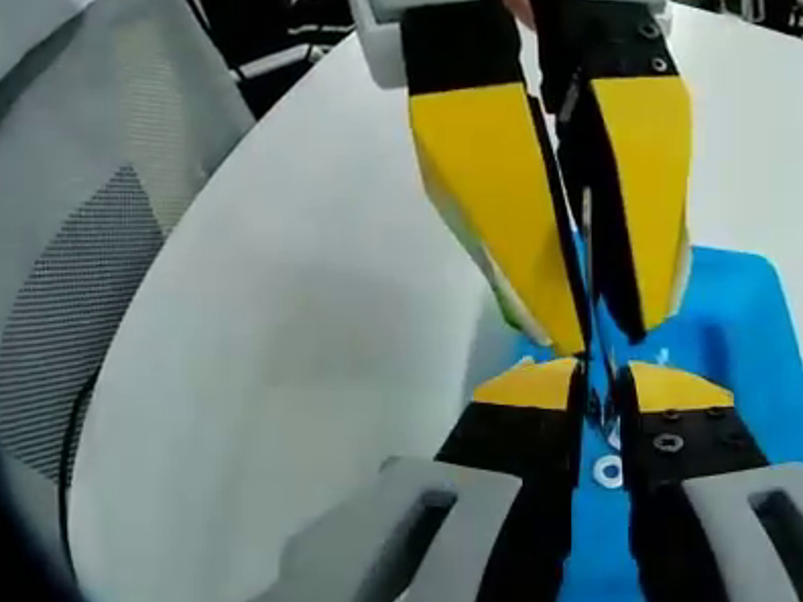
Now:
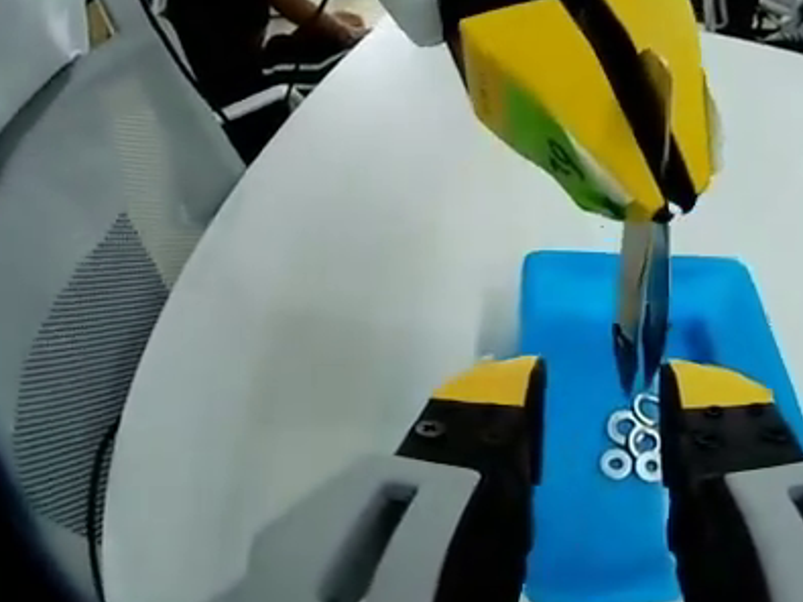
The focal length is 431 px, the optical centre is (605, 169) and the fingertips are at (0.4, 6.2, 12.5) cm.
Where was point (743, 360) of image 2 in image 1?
[760, 366]
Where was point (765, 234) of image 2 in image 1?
[795, 234]
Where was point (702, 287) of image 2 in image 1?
[725, 283]
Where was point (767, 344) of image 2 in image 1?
[789, 350]
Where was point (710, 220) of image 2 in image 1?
[738, 214]
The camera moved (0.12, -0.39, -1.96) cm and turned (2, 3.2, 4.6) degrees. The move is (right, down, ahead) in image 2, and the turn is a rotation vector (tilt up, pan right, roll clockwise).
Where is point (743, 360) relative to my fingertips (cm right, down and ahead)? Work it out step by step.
Same point in image 1: (760, 366)
Lens distortion: too large to triangulate
Depth by eye ≈ 20.4 cm
Right of the camera ≈ 7.3 cm
Down from the camera ≈ 10.1 cm
From the fingertips = (right, down, depth) − fingertips = (7.3, 10.1, 20.4) − (0.4, 6.2, 12.5) = (6.9, 3.9, 7.9) cm
Would closing now pinch that exact spot? no
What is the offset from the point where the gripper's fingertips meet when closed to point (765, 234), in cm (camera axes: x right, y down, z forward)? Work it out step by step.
Same point in image 1: (795, 234)
Lens distortion: small
Without the rotation = (795, 234) rotated by (-2, -3.2, -4.6) degrees = (773, 234)
Shift in x = 773 − 765 = 8 px, too small to triangulate
Depth by eye ≈ 33.6 cm
Right of the camera ≈ 13.2 cm
Down from the camera ≈ 5.4 cm
From the fingertips = (right, down, depth) − fingertips = (13.2, 5.4, 33.6) − (0.4, 6.2, 12.5) = (12.8, -0.8, 21.1) cm
Would closing now pinch that exact spot? no
